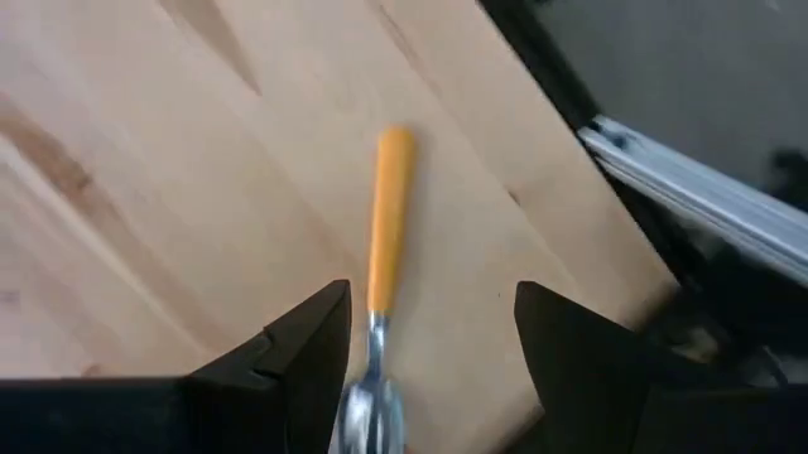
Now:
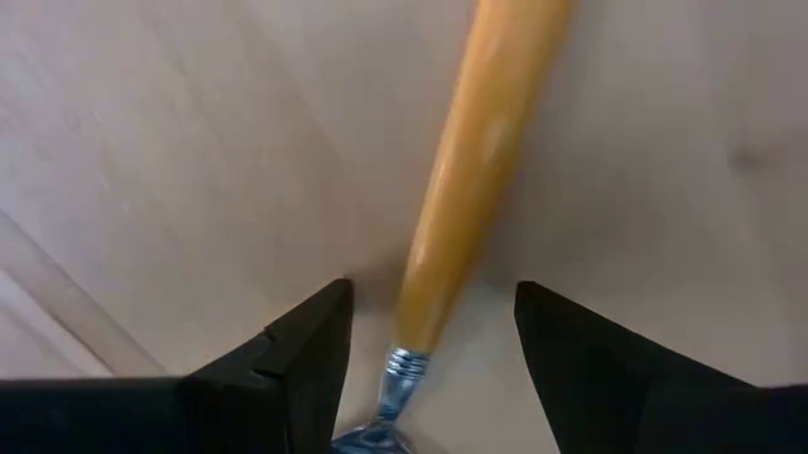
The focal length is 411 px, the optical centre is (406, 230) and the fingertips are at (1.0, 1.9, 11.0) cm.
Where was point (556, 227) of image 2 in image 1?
[441, 240]
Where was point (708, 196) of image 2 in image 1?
[506, 216]
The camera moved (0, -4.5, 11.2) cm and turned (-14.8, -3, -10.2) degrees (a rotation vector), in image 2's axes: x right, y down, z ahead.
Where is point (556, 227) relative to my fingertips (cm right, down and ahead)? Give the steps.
In image 1: (441, 240)
Lens distortion: small
Corrected for the turn = (441, 240) rotated by (14.8, 3, 10.2) degrees = (471, 141)
Shift in y = 141 − 227 = -86 px
Pixels from centre = 141 − 230 = -89 px
Depth = (focal length × move down − pixels from centre × move ahead) ÷ shift = (411 × (-4.5) − (-89) × 11.2) ÷ (-86) = (-1849.5 − (-996.8)) ÷ (-86) = -852.7 ÷ (-86) = 9.9 cm
Right of the camera = (x − centre x) × depth ÷ focal length = (556 − 406) × 9.9 ÷ 411 = 3.6 cm
Down from the camera = (y − centre y) × depth ÷ focal length = (227 − 230) × 9.9 ÷ 411 = -0.1 cm
Offset = (right, down, depth) − fingertips = (3.6, -0.1, 9.9) − (1.0, 1.9, 11.0) = (2.6, -2.0, -1.1) cm
Between the fingers? no
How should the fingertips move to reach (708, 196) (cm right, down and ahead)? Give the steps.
In image 1: (506, 216)
Lens distortion: small
Corrected for the turn = (506, 216) rotated by (14.8, 3, 10.2) degrees = (544, 127)
Shift in x = 544 − 708 = -164 px
Pixels from centre = 544 − 406 = 138 px
Depth = (focal length × move right − pixels from centre × move ahead) ÷ shift = (411 × 0 − 138 × 11.2) ÷ (-164) = (0 − 1545.6) ÷ (-164) = -1545.6 ÷ (-164) = 9.4 cm
Right of the camera ≈ 7.1 cm
Down from the camera ≈ -0.8 cm
Offset = (right, down, depth) − fingertips = (7.1, -0.8, 9.4) − (1.0, 1.9, 11.0) = (6.1, -2.7, -1.6) cm
Between the fingers? no
